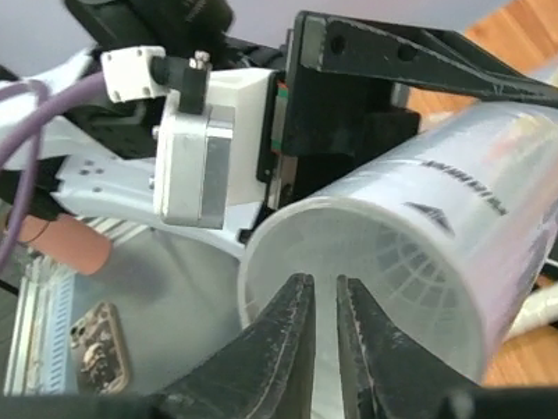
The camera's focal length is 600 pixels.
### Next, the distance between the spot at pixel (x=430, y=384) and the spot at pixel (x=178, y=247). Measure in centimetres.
75.4

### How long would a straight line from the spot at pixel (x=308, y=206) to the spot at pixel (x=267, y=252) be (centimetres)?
1.8

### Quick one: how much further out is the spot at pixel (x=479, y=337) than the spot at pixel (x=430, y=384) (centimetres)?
4.8

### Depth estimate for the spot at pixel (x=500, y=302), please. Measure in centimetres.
13.5

